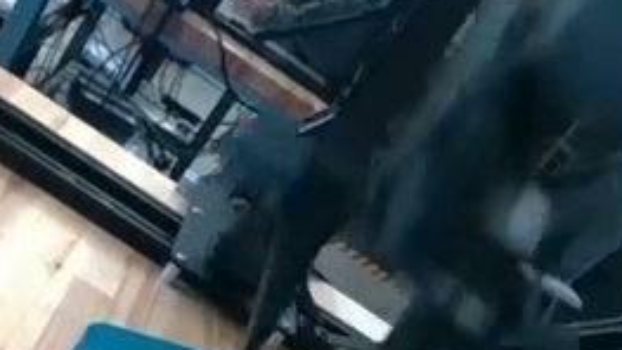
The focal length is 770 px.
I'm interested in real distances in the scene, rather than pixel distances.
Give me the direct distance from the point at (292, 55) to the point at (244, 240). 1.219 m.
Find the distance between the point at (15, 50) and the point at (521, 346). 1.578 m.
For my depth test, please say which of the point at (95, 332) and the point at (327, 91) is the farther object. The point at (327, 91).
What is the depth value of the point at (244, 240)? 0.651 m.
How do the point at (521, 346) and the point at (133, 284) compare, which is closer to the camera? The point at (521, 346).
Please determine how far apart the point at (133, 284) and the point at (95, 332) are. 0.196 m.
